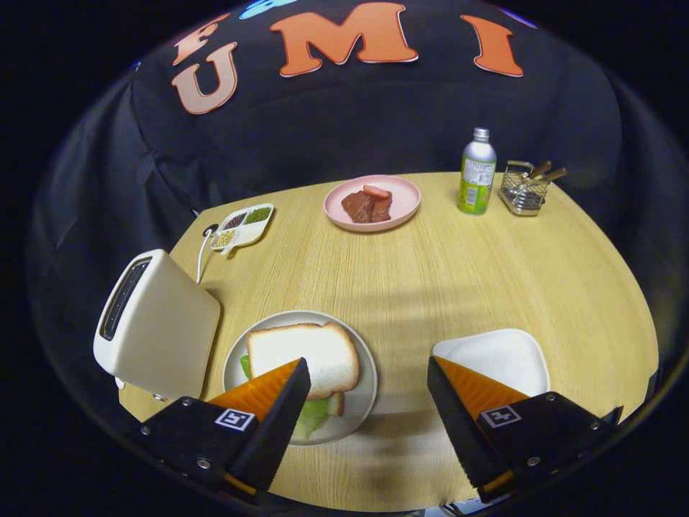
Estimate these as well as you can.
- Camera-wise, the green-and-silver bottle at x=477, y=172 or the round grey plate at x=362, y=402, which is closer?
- the round grey plate
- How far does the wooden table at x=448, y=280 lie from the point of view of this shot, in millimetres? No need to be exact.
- 330 millimeters
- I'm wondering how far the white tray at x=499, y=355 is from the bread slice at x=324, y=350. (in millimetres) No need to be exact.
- 210 millimeters
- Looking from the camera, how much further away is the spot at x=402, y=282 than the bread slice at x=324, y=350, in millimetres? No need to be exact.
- 108 millimeters
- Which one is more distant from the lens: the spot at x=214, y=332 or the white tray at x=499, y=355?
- the spot at x=214, y=332
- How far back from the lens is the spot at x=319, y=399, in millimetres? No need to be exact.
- 209 millimeters
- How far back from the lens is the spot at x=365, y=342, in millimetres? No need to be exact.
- 284 millimeters
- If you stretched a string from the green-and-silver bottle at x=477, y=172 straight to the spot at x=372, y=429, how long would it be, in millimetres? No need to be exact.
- 479 millimeters
